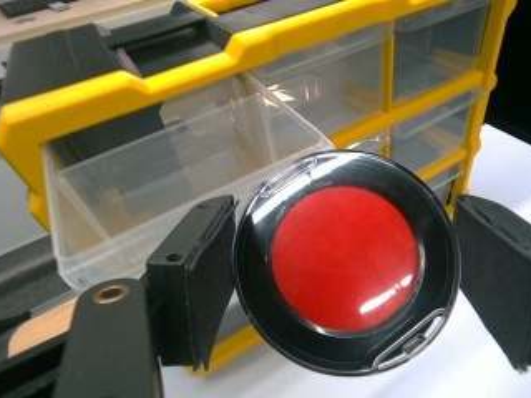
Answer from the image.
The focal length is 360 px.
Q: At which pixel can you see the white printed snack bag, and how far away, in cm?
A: white printed snack bag not visible
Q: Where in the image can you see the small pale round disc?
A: not found
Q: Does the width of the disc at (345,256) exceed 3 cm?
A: yes
